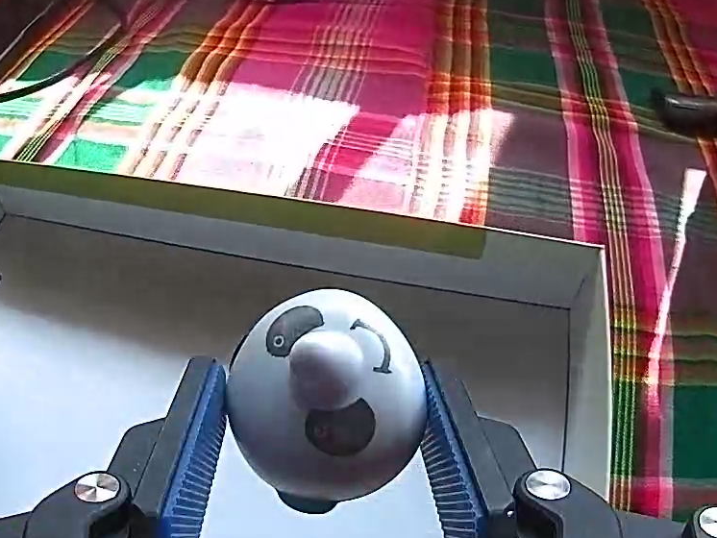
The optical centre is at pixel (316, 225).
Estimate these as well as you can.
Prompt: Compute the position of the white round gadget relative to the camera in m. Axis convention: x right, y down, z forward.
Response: (0.002, 0.028, 0.104)

